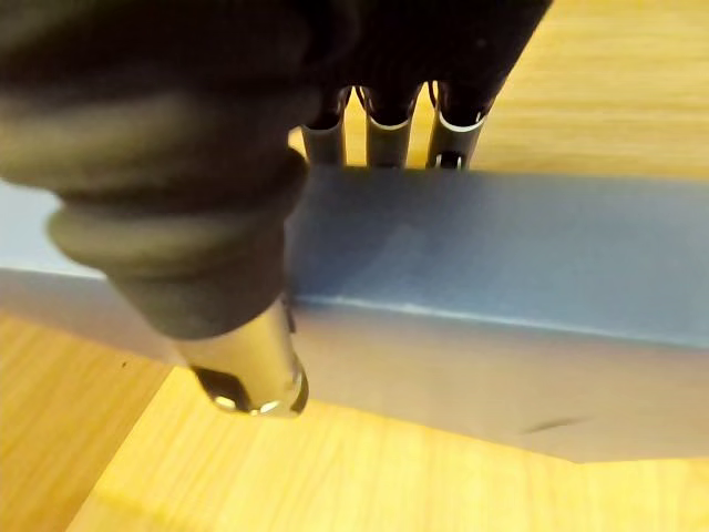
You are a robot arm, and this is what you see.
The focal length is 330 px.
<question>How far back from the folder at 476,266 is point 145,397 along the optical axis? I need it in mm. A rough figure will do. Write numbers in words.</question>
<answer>two hundred forty-eight millimetres</answer>
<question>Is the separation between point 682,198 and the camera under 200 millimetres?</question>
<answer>yep</answer>
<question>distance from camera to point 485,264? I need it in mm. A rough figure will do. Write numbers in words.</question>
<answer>ninety-nine millimetres</answer>
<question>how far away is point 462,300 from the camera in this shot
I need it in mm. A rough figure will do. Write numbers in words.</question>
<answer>ninety-eight millimetres</answer>
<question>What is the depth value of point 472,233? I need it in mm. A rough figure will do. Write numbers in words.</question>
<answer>one hundred four millimetres</answer>
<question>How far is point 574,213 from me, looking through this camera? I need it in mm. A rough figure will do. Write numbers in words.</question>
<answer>one hundred millimetres</answer>
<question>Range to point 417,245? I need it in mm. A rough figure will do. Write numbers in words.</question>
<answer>one hundred seven millimetres</answer>
